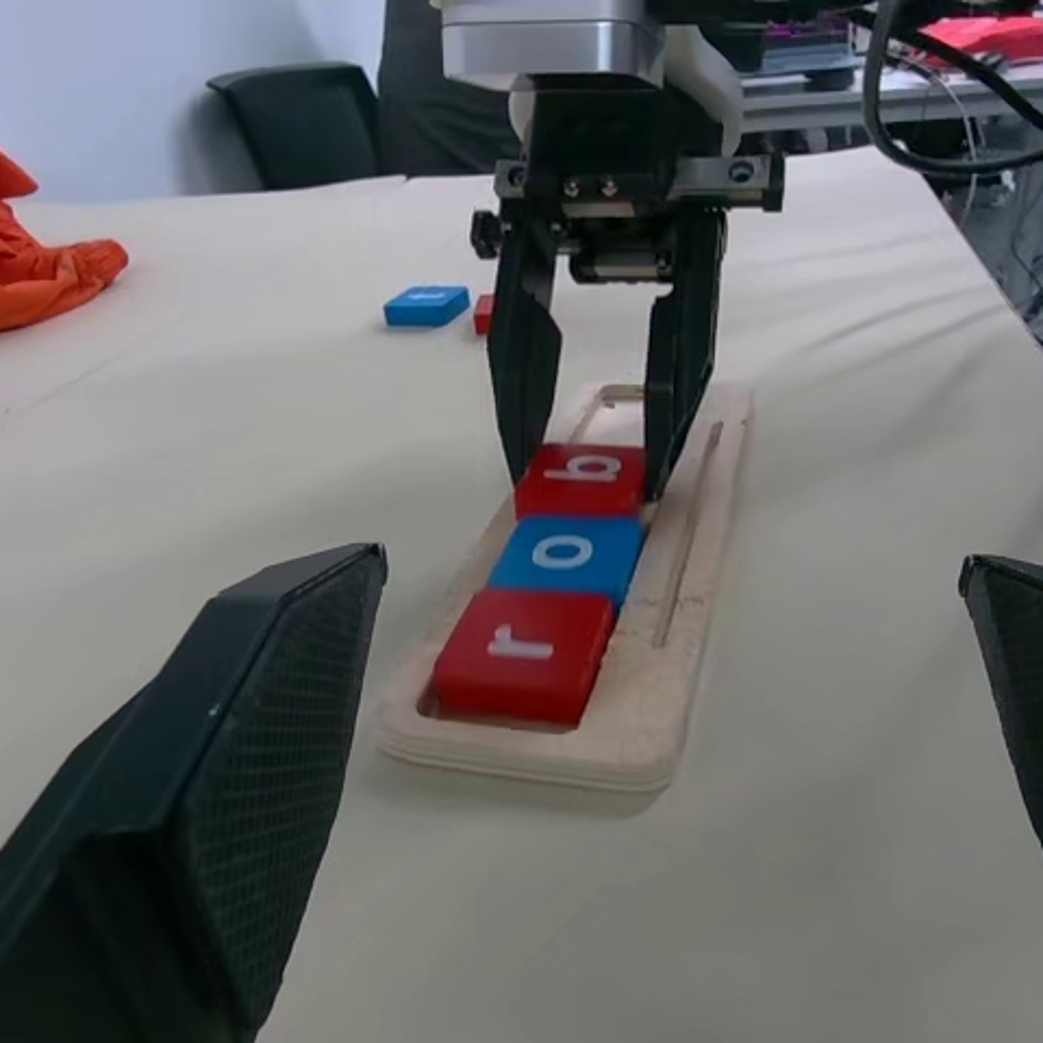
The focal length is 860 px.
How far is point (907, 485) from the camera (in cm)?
23.7
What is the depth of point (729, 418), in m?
0.267
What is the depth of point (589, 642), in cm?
17.0
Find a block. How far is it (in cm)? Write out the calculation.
Position in the image: (520, 657)
Endpoints: (443, 648), (601, 662)
Apparent size = sqrt((601 - 443)^2 + (662 - 648)^2) = 159 px
Real size: about 3.2 cm
Depth = focal length * real size / apparent size = 860 * 3.2 / 159 = 17.3 cm
